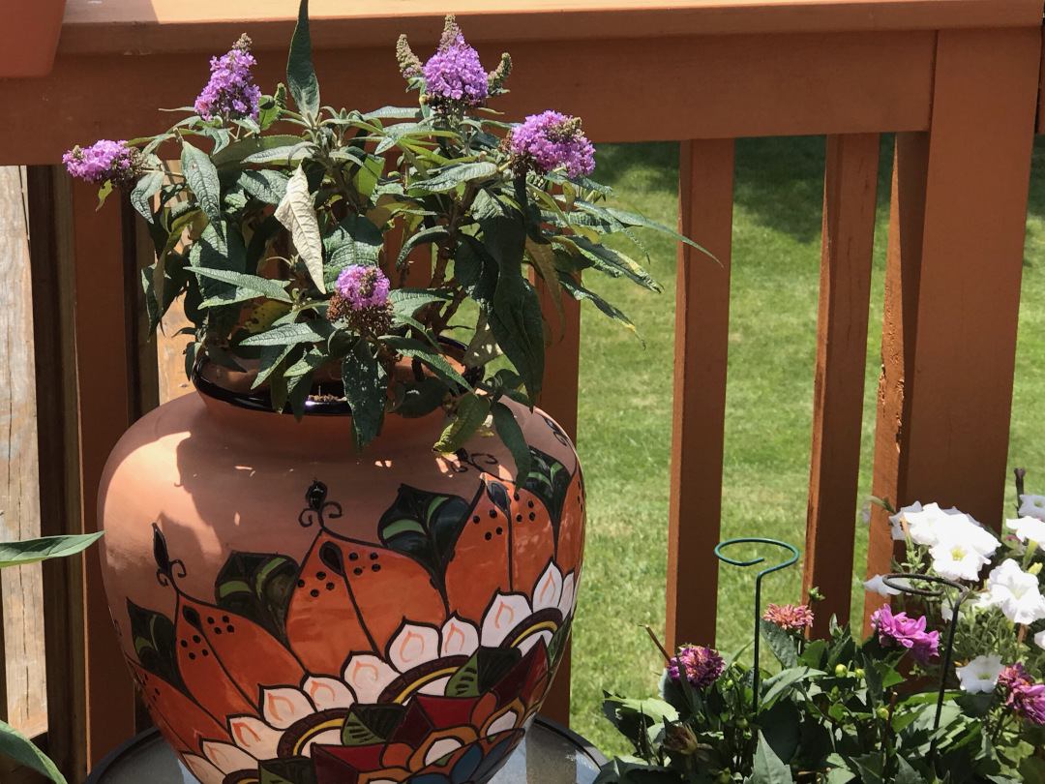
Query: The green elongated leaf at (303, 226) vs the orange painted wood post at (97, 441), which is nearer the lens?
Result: the green elongated leaf
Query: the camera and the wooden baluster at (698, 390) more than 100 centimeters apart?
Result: yes
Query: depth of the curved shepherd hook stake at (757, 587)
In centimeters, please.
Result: 178.6 centimeters
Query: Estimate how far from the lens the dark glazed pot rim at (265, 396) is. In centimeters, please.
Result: 171.0 centimeters
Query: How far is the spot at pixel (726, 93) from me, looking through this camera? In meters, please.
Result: 2.033 meters
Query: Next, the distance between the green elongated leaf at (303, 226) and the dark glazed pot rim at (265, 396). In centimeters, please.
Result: 20.8 centimeters
